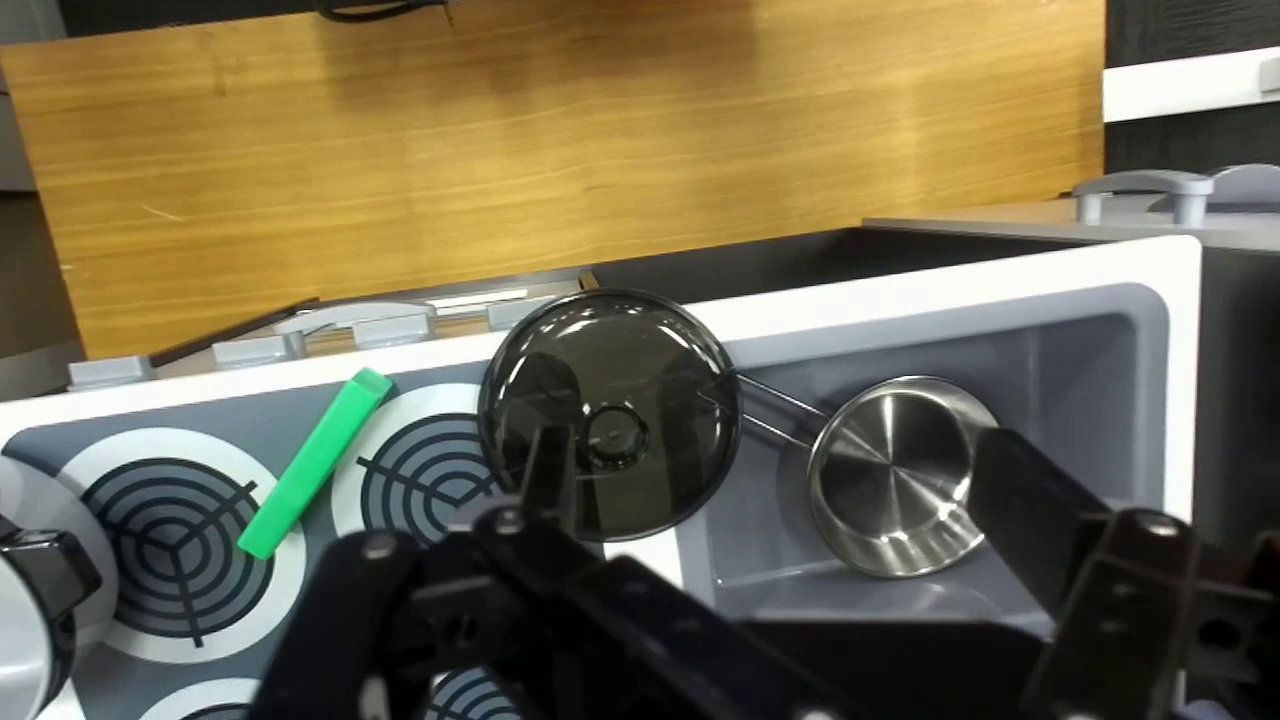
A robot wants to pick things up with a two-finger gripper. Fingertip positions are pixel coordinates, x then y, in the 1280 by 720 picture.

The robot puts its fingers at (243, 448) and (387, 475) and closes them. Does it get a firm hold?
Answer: Yes

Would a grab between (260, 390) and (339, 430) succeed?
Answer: No

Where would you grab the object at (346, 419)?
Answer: [[285, 431], [359, 474]]

